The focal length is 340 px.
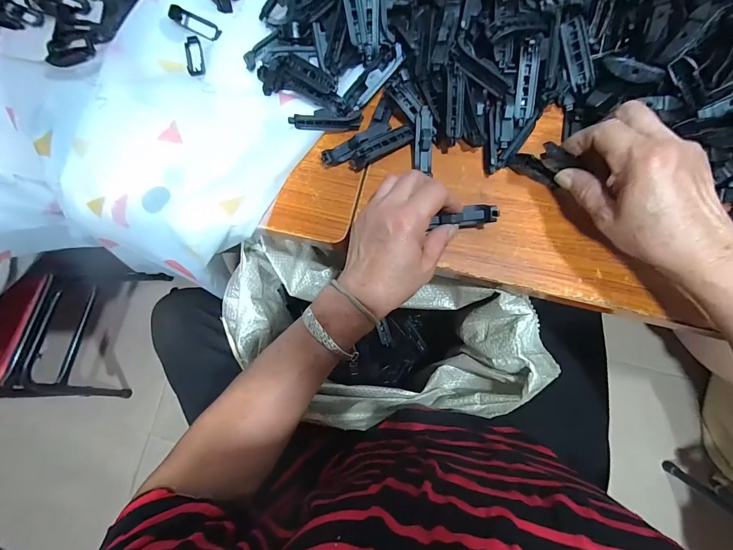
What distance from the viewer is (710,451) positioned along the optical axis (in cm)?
77.4

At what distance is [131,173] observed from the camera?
1.203ft

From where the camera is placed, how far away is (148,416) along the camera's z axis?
3.178 feet

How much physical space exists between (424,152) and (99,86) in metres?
0.349

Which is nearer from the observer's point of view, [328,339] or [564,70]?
[328,339]

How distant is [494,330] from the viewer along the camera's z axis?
382 mm

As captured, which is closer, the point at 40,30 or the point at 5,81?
the point at 5,81

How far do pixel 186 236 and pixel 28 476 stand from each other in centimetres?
112.2

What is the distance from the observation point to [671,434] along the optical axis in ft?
2.643

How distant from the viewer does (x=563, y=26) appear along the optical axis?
12.93 inches

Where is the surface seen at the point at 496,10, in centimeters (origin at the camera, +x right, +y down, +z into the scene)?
(12.5, -25.5, 33.8)

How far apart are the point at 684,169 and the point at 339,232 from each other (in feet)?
0.904

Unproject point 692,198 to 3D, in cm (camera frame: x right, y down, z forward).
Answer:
(22.0, -5.2, 23.5)

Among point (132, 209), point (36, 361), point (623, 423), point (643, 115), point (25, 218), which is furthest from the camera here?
point (623, 423)

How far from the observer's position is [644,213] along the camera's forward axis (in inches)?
9.57

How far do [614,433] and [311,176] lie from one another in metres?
0.939

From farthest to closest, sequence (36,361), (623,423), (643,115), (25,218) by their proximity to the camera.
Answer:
(623,423), (36,361), (25,218), (643,115)

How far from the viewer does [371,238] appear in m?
0.285

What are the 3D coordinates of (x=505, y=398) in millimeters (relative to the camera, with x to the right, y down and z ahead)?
(149, 132, 364)

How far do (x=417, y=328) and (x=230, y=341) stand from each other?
31.1 centimetres

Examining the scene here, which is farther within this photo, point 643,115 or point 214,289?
point 214,289

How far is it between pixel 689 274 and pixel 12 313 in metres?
0.989

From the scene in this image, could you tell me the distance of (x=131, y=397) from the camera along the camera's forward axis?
0.941 metres
